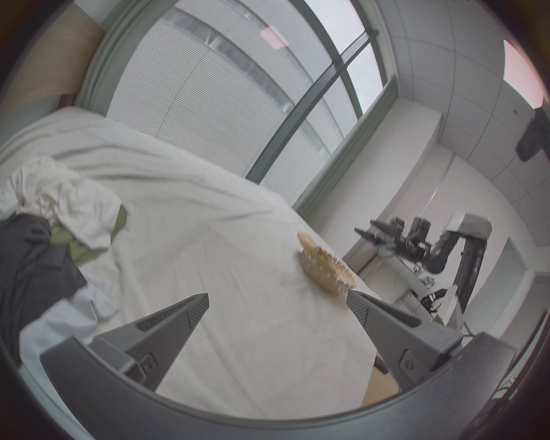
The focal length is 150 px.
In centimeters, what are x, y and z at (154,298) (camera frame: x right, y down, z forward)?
(-19.5, 12.7, 18.3)

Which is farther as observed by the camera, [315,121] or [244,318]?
[315,121]

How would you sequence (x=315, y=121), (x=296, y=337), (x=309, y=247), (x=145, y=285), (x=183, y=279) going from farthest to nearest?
(x=315, y=121)
(x=309, y=247)
(x=296, y=337)
(x=183, y=279)
(x=145, y=285)

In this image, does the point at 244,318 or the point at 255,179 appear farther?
the point at 255,179

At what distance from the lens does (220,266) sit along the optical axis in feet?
1.11

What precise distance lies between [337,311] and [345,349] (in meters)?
0.15

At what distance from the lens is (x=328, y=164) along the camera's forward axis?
1.75m

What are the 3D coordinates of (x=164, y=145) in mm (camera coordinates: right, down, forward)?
(-667, -453, 714)

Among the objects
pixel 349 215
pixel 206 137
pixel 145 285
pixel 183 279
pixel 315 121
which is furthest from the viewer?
pixel 349 215

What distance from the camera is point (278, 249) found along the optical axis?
0.59 meters

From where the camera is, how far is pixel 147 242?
24.7 cm

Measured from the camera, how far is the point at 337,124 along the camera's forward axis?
1.52 meters

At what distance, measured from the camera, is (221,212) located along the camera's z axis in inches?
20.99

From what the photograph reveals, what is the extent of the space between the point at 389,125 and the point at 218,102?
91.11 inches

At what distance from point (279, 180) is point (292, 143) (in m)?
0.42

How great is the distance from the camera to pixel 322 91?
1.12 metres

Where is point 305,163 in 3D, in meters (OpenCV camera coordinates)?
(0.364, -0.662, 1.655)

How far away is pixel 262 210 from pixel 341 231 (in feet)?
4.82

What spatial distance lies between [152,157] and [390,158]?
8.089ft

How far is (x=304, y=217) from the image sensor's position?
2.09m

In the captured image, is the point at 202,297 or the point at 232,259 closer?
the point at 202,297

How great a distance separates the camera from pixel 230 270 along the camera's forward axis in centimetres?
34.7

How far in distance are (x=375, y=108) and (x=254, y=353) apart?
2639 mm
